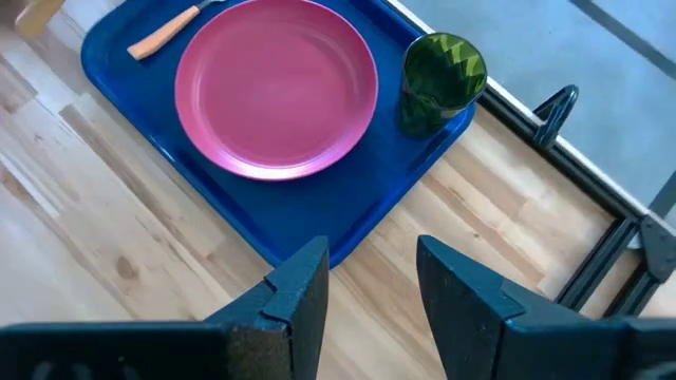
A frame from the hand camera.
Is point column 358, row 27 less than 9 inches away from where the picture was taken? no
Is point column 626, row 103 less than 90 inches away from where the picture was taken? yes
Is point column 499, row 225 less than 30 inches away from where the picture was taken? yes
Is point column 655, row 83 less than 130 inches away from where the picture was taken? yes
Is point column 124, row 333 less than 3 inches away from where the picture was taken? yes
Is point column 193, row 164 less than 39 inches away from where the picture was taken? yes
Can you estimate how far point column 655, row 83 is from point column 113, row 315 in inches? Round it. approx. 80 inches
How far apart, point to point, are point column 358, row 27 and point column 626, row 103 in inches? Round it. approx. 60 inches
